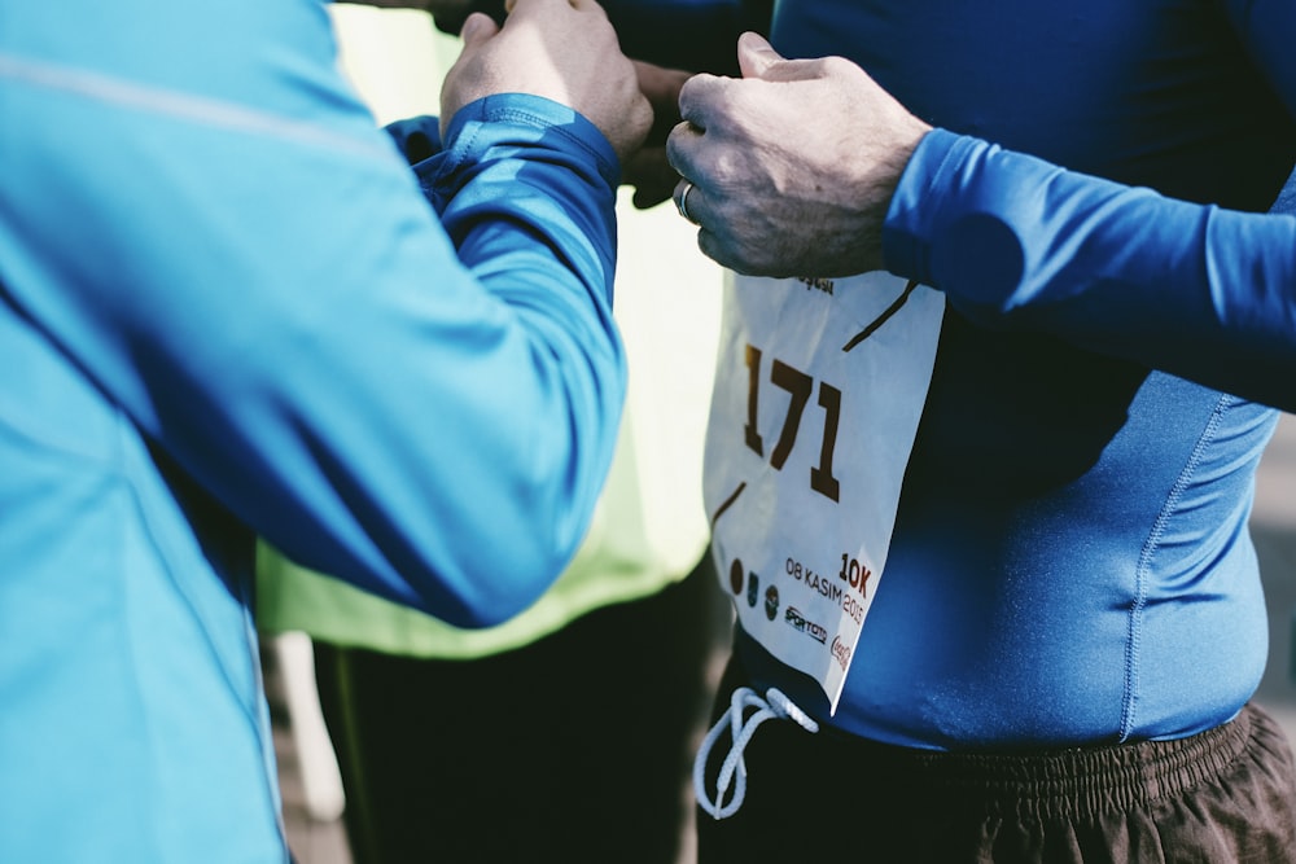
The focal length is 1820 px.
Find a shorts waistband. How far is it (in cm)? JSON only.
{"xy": [1059, 772], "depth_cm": 90.3}
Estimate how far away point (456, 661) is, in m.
1.311
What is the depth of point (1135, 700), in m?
0.894
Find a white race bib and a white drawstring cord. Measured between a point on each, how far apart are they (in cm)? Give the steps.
White race bib: at (813, 454), depth ≈ 94.0 cm
White drawstring cord: at (739, 744), depth ≈ 98.8 cm
Gap across the image ≈ 16.2 cm
Depth gap = 98.8 − 94.0 = 4.8 cm
Distance = √(gap across the image² + depth gap²) = √(16.2² + 4.8²) = 16.9 cm
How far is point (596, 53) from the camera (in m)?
0.871
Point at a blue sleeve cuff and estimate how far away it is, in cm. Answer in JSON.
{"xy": [525, 130], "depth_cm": 81.3}
